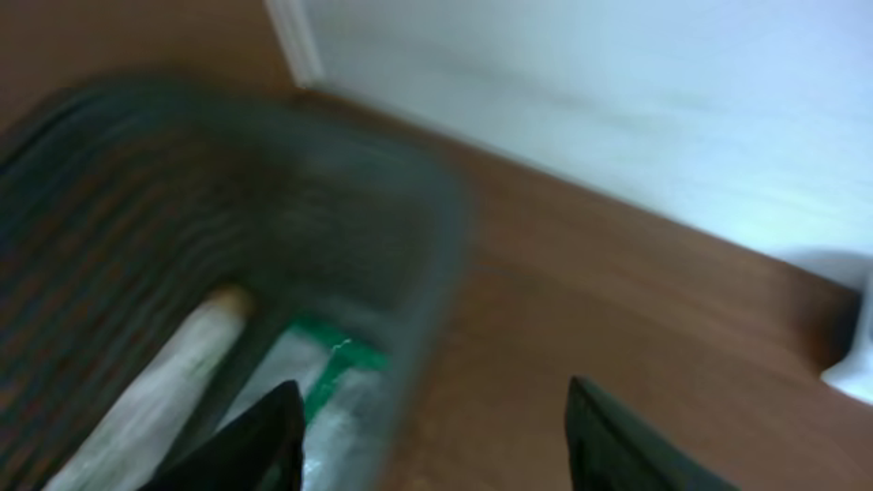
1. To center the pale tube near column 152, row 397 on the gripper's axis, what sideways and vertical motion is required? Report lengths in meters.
The sideways and vertical offset from the gripper's axis to the pale tube near column 152, row 397 is 0.26 meters left and 0.23 meters down.
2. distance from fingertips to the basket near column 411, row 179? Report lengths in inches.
Measured from the fingertips, the basket near column 411, row 179 is 7 inches away.
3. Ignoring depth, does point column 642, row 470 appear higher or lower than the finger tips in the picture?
Point column 642, row 470 is lower in the picture.
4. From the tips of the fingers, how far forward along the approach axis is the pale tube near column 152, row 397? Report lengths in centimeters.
Ignoring sideways offset, the pale tube near column 152, row 397 is ahead of the fingertips along the gripper's pointing direction by 23 centimeters.
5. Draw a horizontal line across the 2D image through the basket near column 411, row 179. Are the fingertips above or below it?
In the 2D image, the fingertips are below the basket near column 411, row 179.
